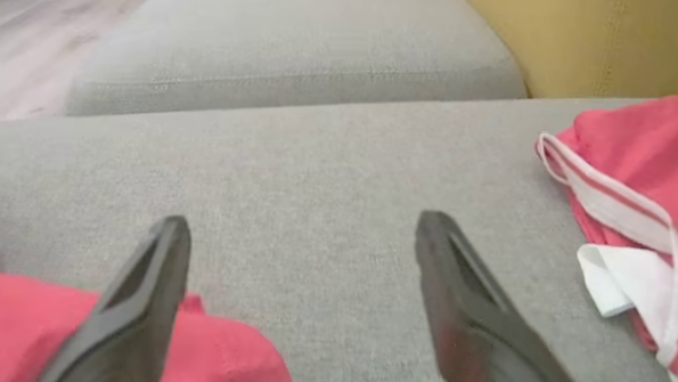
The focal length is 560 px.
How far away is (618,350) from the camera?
22.1 cm

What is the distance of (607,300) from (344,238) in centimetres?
11.5

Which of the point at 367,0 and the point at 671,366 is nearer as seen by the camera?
the point at 671,366

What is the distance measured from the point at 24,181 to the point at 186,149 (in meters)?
0.10

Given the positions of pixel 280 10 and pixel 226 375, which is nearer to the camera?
pixel 226 375

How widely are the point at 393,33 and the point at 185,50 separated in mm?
251

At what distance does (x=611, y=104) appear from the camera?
0.45m

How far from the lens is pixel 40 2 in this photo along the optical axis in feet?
8.39

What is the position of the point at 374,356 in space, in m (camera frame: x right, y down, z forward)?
(0.013, 0.063, 0.216)

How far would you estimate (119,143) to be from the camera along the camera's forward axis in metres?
0.38

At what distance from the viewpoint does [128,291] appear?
0.285 ft

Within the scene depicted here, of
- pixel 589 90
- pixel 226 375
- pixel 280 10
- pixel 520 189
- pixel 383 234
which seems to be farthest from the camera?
pixel 280 10

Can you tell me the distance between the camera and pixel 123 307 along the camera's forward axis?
82 mm

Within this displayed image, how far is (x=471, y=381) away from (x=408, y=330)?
0.15m

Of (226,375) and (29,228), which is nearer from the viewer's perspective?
(226,375)

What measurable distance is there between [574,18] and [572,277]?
1.425ft

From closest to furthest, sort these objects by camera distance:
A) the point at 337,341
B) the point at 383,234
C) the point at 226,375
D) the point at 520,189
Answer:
the point at 226,375 → the point at 337,341 → the point at 383,234 → the point at 520,189

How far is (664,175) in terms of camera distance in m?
0.28

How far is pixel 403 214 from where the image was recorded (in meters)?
0.29

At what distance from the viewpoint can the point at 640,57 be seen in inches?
22.32

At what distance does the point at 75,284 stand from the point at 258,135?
17.2 cm

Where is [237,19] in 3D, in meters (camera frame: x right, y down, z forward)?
(-0.133, -0.223, 0.722)

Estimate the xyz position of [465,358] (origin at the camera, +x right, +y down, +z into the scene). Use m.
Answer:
(0.018, 0.024, 0.081)
